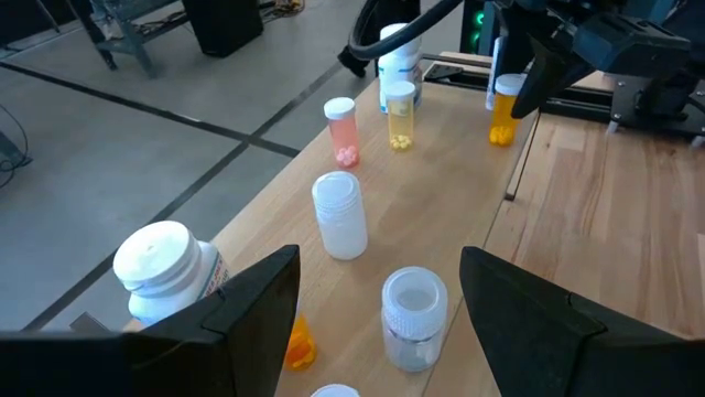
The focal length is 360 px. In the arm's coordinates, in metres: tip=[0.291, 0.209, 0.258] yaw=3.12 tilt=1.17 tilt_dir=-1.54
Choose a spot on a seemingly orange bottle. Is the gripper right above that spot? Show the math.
Seemingly orange bottle: pixel (300, 357)
Going straight down, the gripper lands: below the image
Offset right in the image ≈ -0.059 m
Offset up in the image ≈ 0.025 m
Image right, in the arm's axes = (cos(yaw), sin(yaw)) = (cos(3.12), sin(3.12)) = (-1.000, 0.022)
Image up, in the arm's axes = (-sin(yaw), cos(yaw)) = (-0.022, -1.000)
Move = offset right · image right + offset up · image up = -0.059 · (-1.000, 0.022) + 0.025 · (-0.022, -1.000) = (0.058, -0.026) m
Goal = tip + move = (0.291, 0.209) + (0.058, -0.026) = (0.349, 0.183) m
Length of the move = √(0.058² + (-0.026)²) = 0.064 m
Lined up (within 0.02 m)? 0.064 ≥ 0.02, so no
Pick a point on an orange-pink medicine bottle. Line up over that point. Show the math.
Orange-pink medicine bottle: pixel (338, 108)
Going straight down, the gripper lands: below the image
Offset right in the image ≈ -0.033 m
Offset up in the image ≈ 0.210 m
Image right, in the arm's axes = (cos(yaw), sin(yaw)) = (cos(3.12), sin(3.12)) = (-1.000, 0.022)
Image up, in the arm's axes = (-sin(yaw), cos(yaw)) = (-0.022, -1.000)
Move = offset right · image right + offset up · image up = -0.033 · (-1.000, 0.022) + 0.210 · (-0.022, -1.000) = (0.028, -0.211) m
Goal = tip + move = (0.291, 0.209) + (0.028, -0.211) = (0.319, -0.002) m
Length of the move = √(0.028² + (-0.211)²) = 0.213 m
Lined up before the move (within 0.02 m)? 0.213 ≥ 0.02, so no
